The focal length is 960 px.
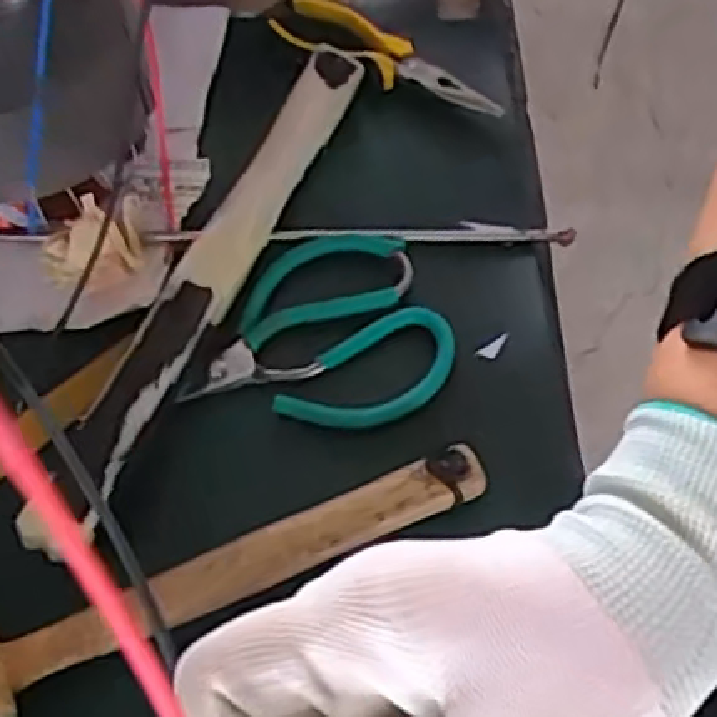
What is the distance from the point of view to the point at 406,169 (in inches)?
23.02

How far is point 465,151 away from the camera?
0.591 meters

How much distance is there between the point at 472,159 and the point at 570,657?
43.1 centimetres

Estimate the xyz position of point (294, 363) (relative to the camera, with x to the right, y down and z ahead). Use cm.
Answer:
(-3.2, 0.3, 49.4)

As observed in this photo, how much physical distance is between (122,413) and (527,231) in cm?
24.5

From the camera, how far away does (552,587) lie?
0.686 ft

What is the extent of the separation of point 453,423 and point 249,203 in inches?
6.52

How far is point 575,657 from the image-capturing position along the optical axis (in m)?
0.199

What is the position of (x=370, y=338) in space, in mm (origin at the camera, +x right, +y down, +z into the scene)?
(6, -10, 502)

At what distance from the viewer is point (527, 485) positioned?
18.01 inches

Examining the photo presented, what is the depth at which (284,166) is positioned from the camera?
54.5 centimetres

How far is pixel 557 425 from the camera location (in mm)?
480

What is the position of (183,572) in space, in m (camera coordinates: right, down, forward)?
(-0.076, 0.094, 0.417)

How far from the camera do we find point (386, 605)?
20.5 cm

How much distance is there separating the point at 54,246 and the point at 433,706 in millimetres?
364

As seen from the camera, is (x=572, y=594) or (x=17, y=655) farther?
(x=17, y=655)

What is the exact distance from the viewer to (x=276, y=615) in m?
0.213

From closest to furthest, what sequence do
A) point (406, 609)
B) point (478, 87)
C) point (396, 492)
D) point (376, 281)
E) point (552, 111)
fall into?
point (406, 609)
point (396, 492)
point (376, 281)
point (478, 87)
point (552, 111)

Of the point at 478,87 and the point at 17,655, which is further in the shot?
the point at 478,87

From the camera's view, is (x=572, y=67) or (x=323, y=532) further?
(x=572, y=67)

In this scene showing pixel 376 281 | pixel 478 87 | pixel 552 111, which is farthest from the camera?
pixel 552 111

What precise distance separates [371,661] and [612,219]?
63.14 inches

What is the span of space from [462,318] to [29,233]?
24.4 centimetres
